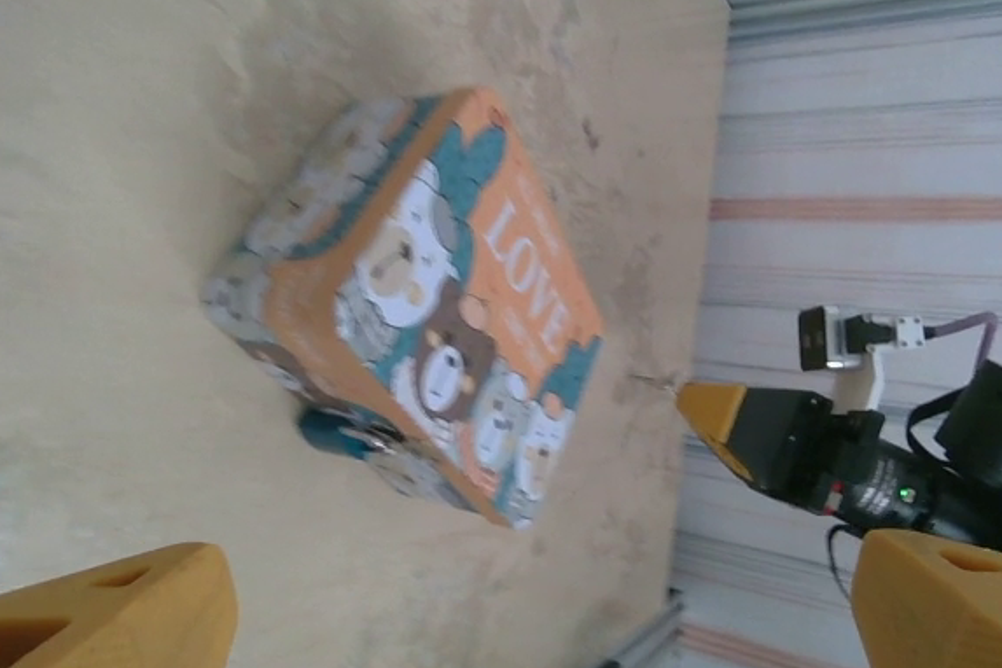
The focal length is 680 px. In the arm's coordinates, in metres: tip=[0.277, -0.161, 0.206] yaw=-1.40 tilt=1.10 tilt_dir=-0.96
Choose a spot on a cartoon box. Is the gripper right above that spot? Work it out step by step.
Cartoon box: at (406, 289)
Going straight down, the gripper lands: left of the picture
Error right in the picture ≈ 0.109 m
Error up in the picture ≈ 0.033 m
Picture right, in the arm's axes = (cos(yaw), sin(yaw)) = (cos(-1.40), sin(-1.40)) = (0.170, -0.985)
Picture up, in the arm's axes = (-sin(yaw), cos(yaw)) = (0.985, 0.170)
Move = error right * picture right + error up * picture up = 0.109 * (0.170, -0.985) + 0.033 * (0.985, 0.170) = (0.051, -0.102) m
Goal = tip + move = (0.277, -0.161) + (0.051, -0.102) = (0.328, -0.263) m
Distance to move = sqrt(0.051^2 + (-0.102)^2) = 0.114 m
Lined up (within 0.02 m)? 0.114 >= 0.02, so no
